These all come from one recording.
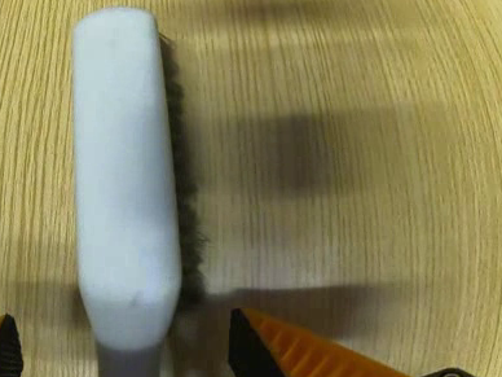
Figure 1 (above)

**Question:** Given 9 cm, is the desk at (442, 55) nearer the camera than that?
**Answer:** Nope.

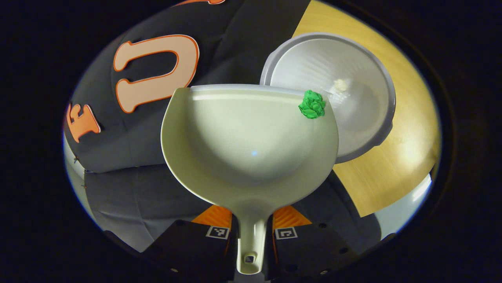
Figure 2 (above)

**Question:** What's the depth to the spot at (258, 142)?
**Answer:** Approximately 14.8 cm.

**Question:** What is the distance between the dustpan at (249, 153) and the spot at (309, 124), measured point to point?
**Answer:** Approximately 8.8 cm.

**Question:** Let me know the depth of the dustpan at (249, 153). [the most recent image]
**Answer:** Approximately 14.7 cm.

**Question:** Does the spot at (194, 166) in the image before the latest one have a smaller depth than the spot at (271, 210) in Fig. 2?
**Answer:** Nope.

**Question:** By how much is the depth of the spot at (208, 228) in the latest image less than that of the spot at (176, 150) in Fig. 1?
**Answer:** 9.6 cm.

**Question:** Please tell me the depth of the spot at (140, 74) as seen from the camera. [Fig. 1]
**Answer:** Approximately 12.8 cm.

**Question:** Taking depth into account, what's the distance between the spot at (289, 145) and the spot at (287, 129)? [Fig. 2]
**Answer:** Approximately 2.1 cm.

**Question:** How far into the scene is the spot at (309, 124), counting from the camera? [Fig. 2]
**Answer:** Approximately 14.8 cm.

